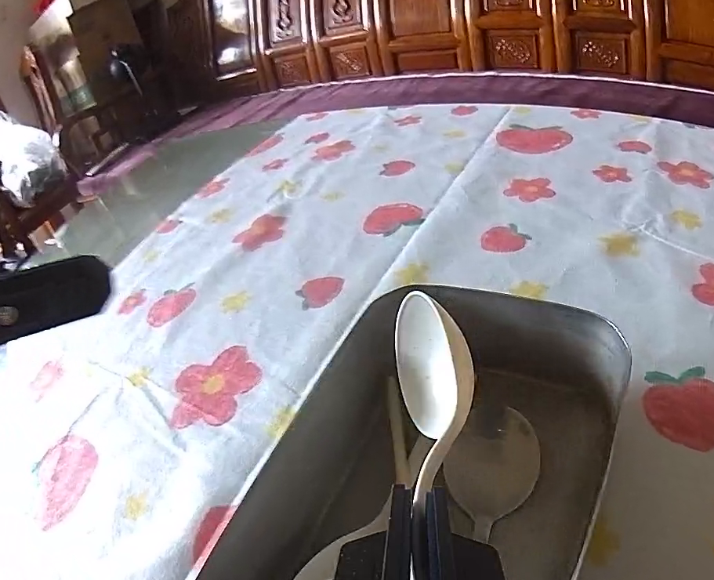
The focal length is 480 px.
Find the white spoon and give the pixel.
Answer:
(433,376)

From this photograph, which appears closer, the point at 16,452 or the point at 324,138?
the point at 16,452

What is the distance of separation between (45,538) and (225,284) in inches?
9.52

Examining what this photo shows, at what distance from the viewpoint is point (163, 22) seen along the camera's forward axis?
1647 millimetres

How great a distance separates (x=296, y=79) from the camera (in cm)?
146.1

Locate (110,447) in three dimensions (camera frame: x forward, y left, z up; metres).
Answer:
(0.286, 0.172, -0.097)

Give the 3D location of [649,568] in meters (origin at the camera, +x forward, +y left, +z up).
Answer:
(0.144, -0.117, -0.108)

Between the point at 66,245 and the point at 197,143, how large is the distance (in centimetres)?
29.1

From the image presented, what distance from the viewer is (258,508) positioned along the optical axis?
170 millimetres

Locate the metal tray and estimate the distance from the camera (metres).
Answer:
[609, 357], 0.185 metres

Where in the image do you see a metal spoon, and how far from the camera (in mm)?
(495, 462), 193 mm

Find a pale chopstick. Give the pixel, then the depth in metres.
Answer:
(397, 431), 0.217 metres

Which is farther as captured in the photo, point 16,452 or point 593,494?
point 16,452

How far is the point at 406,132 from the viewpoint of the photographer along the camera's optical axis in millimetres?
552

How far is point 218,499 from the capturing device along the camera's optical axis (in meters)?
0.231

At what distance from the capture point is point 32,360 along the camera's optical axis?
1.373 feet

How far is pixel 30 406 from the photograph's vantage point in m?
0.358

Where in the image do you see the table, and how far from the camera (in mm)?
(695, 223), 303 mm

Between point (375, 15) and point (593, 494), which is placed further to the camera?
point (375, 15)

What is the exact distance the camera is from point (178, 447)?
26.8 centimetres

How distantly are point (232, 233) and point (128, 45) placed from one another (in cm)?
155.7
